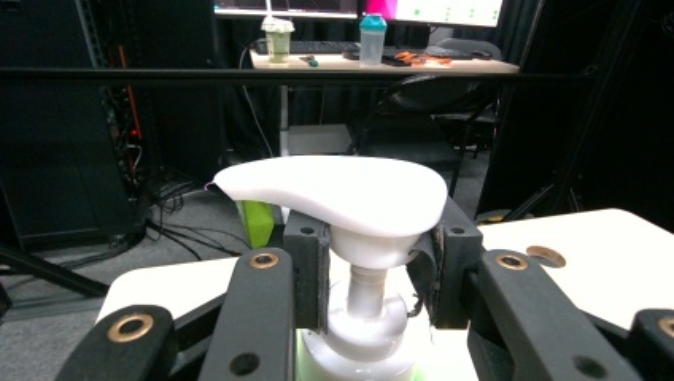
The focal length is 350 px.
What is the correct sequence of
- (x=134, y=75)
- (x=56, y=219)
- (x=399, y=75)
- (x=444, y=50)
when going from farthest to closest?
(x=444, y=50)
(x=56, y=219)
(x=399, y=75)
(x=134, y=75)

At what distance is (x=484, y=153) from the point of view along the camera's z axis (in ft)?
7.963

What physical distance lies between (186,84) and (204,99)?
2.059 ft

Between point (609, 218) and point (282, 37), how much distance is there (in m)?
0.978

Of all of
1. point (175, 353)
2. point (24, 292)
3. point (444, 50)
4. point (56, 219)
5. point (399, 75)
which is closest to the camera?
point (175, 353)

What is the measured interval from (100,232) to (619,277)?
156.3cm

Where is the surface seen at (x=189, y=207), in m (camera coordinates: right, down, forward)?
(-0.708, 0.085, 1.673)

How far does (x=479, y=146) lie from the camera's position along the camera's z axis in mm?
2404

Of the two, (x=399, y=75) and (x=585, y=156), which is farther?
(x=585, y=156)

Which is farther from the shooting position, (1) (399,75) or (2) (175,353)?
(1) (399,75)

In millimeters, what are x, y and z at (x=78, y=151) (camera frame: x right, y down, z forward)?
(-897, -134, 1192)

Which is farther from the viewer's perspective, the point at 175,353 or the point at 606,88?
the point at 606,88

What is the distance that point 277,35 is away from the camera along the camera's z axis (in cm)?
108.9

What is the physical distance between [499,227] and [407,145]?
0.874 m

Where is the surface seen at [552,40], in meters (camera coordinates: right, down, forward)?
(0.741, -0.510, 1.164)

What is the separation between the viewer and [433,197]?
0.088m

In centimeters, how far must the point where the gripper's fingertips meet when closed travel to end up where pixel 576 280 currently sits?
44.4

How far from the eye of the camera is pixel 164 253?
1.374 m

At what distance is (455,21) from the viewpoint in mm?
1458

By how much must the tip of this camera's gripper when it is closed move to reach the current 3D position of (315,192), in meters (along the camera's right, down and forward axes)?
(-0.016, -0.006, -0.023)

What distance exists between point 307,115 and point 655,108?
1413 mm

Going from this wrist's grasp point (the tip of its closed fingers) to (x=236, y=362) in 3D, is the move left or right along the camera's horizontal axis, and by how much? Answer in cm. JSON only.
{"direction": "left", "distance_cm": 2.5}

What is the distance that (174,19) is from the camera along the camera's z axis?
1.338m

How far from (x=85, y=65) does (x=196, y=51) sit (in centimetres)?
38.2

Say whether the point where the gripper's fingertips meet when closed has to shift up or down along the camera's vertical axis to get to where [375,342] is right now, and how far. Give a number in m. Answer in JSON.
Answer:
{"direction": "down", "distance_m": 0.037}

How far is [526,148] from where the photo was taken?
4.483 feet

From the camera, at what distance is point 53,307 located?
1103 mm
